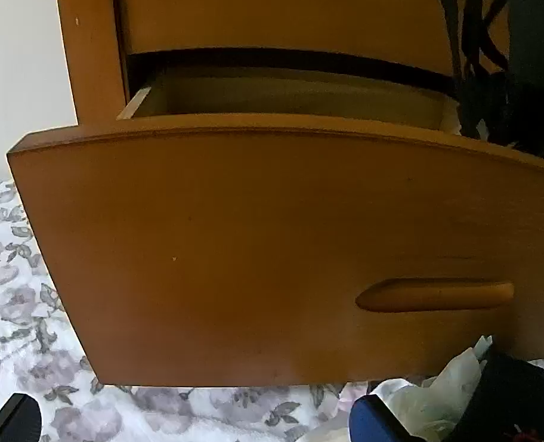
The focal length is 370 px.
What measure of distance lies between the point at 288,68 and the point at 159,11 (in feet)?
0.630

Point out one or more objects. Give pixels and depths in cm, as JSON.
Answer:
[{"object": "floral blanket", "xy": [4, 336], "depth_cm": 33.3}]

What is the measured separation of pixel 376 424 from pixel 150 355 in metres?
0.129

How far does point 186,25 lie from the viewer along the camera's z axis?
0.272 metres

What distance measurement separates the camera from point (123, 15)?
0.259 meters

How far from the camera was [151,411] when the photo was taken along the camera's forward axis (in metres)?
0.290

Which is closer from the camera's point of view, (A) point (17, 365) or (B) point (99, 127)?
(B) point (99, 127)

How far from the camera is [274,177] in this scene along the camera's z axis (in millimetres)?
127

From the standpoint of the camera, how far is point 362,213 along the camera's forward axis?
0.140 metres

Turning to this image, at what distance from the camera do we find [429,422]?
155mm

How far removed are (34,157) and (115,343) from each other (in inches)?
4.18

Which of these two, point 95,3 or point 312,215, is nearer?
point 312,215

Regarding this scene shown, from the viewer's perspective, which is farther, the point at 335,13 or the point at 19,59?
the point at 19,59

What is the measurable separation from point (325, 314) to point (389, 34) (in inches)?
10.22

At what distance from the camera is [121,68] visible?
29.0 centimetres

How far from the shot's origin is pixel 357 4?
27.3 cm

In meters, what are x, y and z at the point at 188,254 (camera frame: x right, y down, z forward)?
(-0.033, 0.013, 0.141)

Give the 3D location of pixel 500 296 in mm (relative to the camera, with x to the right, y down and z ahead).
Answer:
(134, 34, 179)
